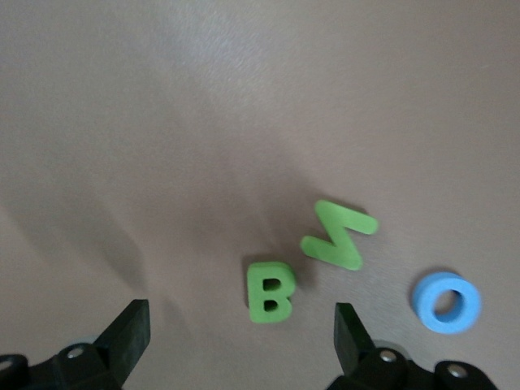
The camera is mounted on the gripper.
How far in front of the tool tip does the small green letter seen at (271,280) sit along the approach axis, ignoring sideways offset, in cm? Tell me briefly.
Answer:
Approx. 0.6 cm.
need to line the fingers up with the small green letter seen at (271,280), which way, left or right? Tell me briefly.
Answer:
Right, judging by the image.
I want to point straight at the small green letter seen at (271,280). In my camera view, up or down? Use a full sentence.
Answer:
It has to go up to point at the small green letter seen at (271,280).
